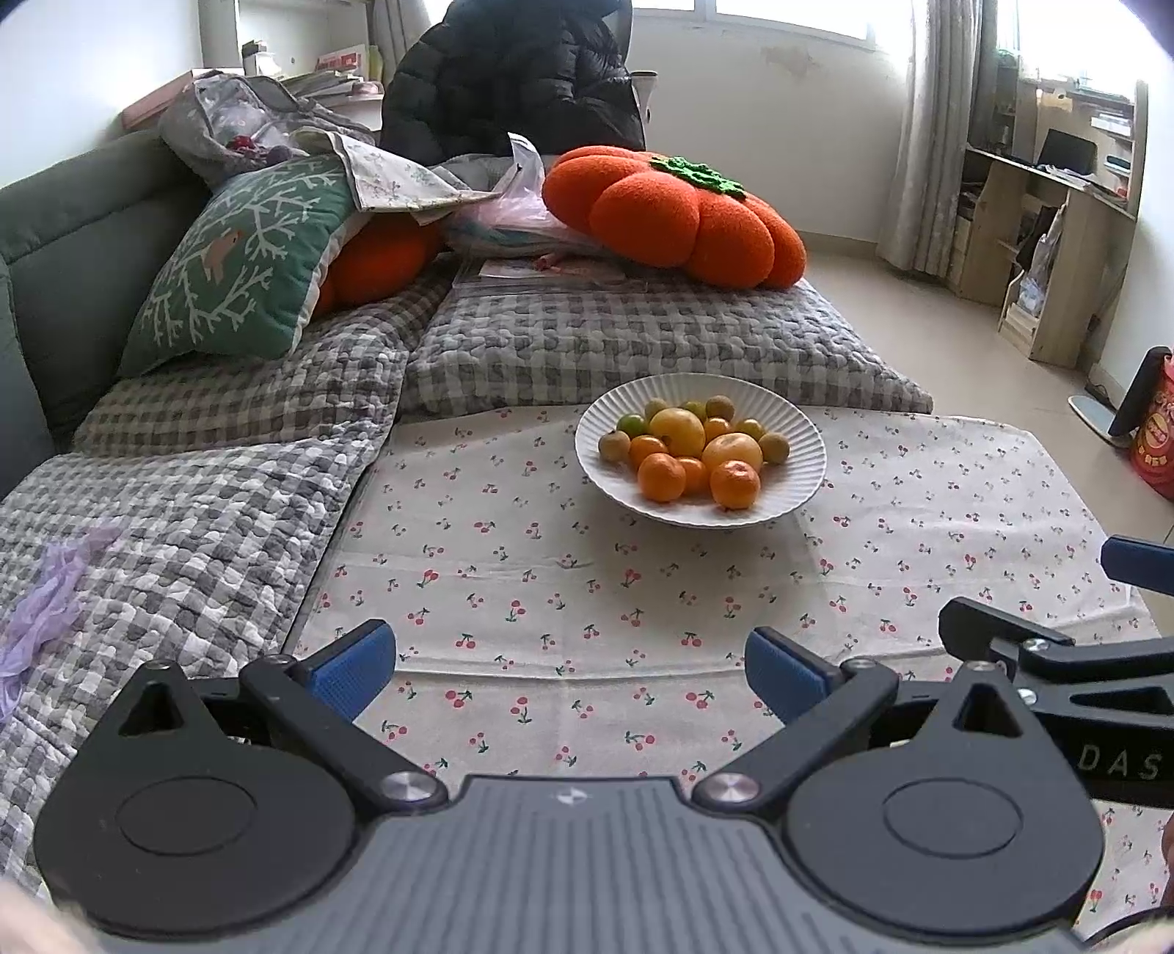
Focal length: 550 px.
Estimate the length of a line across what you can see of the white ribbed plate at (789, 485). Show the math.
Physical span ≈ 21.2 cm
Opposite edges: (575, 441), (826, 459)
Apparent span = sqrt((826 - 575)^2 + (459 - 441)^2) = 252 px
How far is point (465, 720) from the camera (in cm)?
31.7
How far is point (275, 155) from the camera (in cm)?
67.0
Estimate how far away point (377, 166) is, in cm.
58.9
